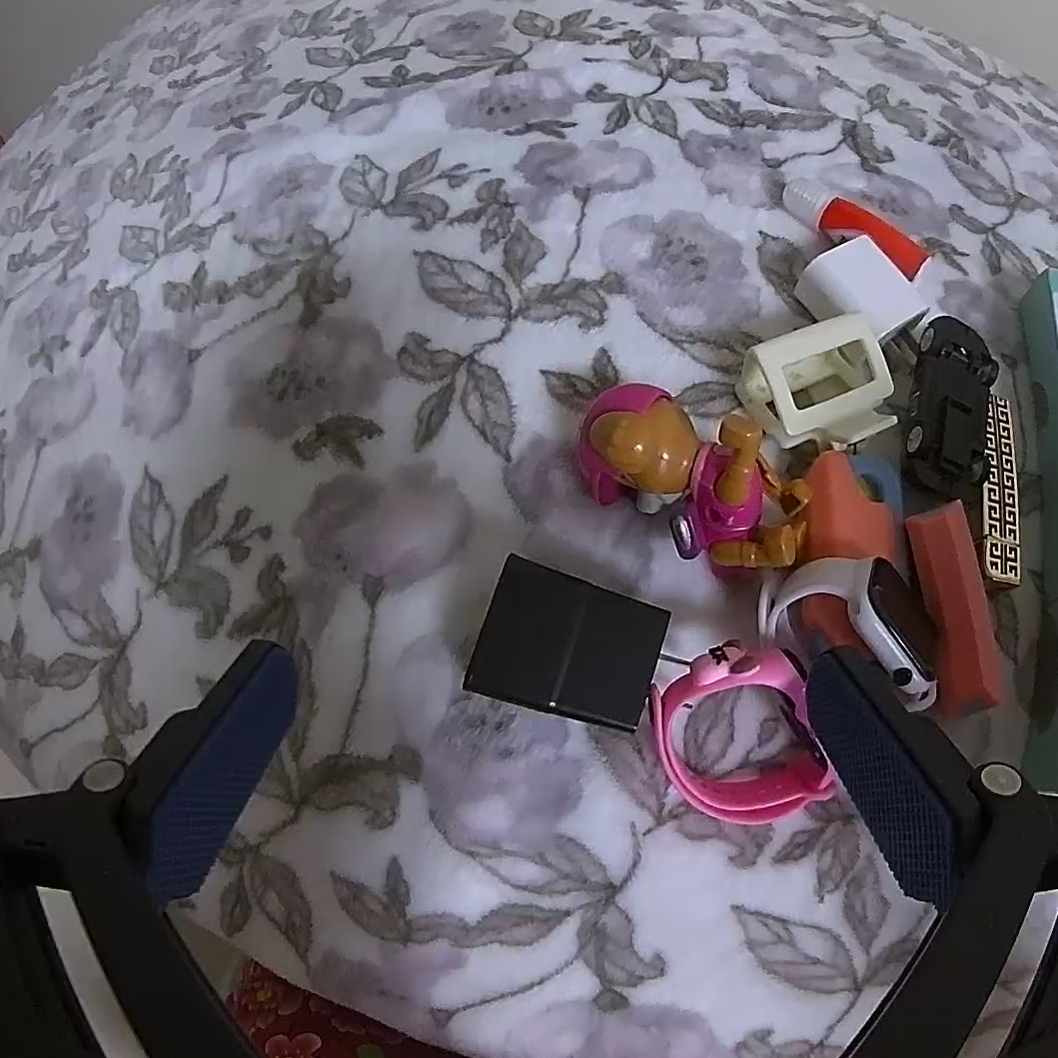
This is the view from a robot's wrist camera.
<question>Which way, left or right, should the pink watch be dragged across the image to reach the black square?</question>
<answer>left</answer>
<question>Is the black square narrower than 4 inches or not? (yes/no)</question>
<answer>yes</answer>
